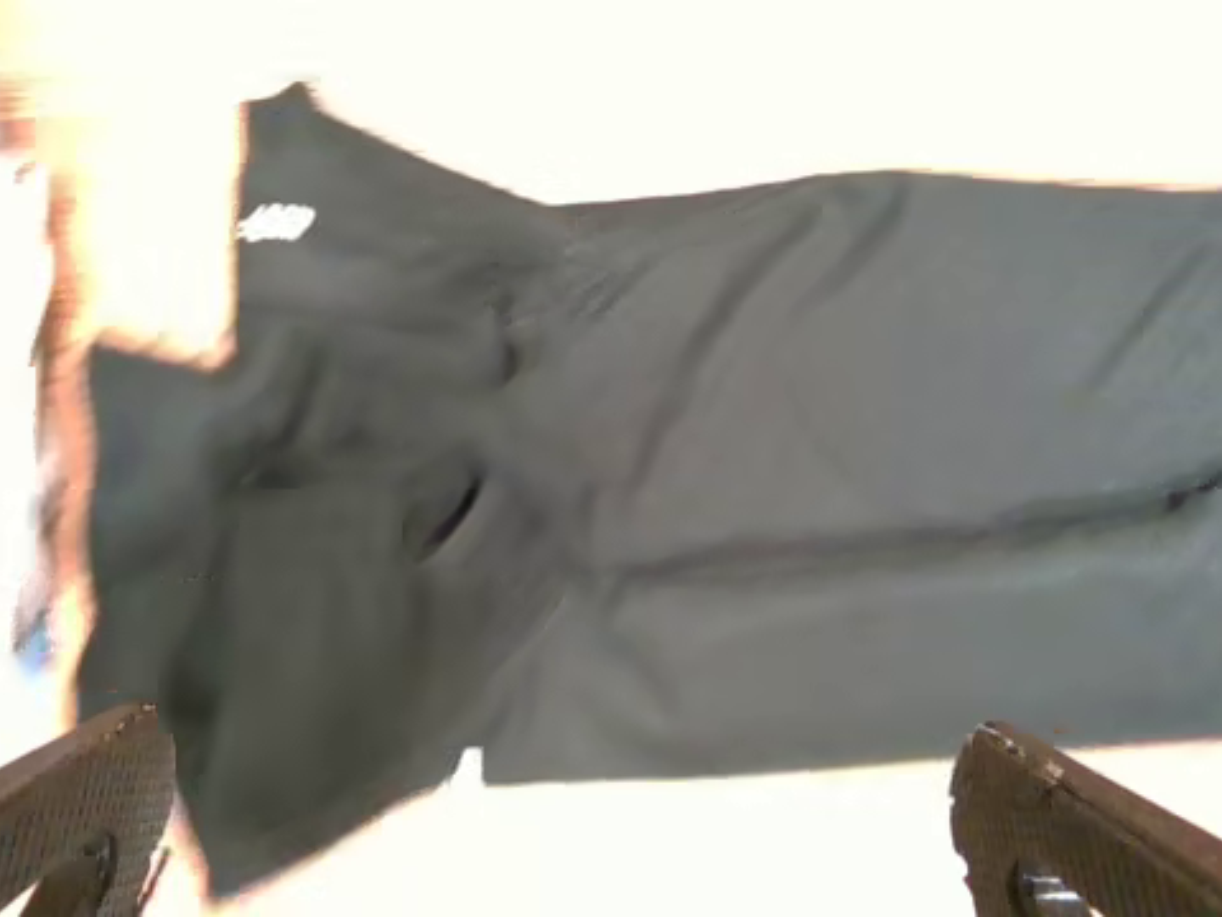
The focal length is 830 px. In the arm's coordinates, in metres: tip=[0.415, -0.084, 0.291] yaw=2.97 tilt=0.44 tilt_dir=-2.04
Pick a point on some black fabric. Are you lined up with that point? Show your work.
Black fabric: pixel (754, 480)
Spot straight below the gripper: (480, 505)
Error right in the image ≈ 0.135 m
Error up in the image ≈ 0.013 m
Image right, in the arm's axes = (cos(yaw), sin(yaw)) = (cos(2.97), sin(2.97)) = (-0.985, 0.171)
Image up, in the arm's axes = (-sin(yaw), cos(yaw)) = (-0.171, -0.985)
Move = error right * image right + error up * image up = 0.135 * (-0.985, 0.171) + 0.013 * (-0.171, -0.985) = (-0.135, 0.010) m
Target = tip + move = (0.415, -0.084) + (-0.135, 0.010) = (0.280, -0.074) m
Distance to move = sqrt((-0.135)^2 + 0.010^2) = 0.135 m
Lined up (within 0.02 m)? 0.135 >= 0.02, so no
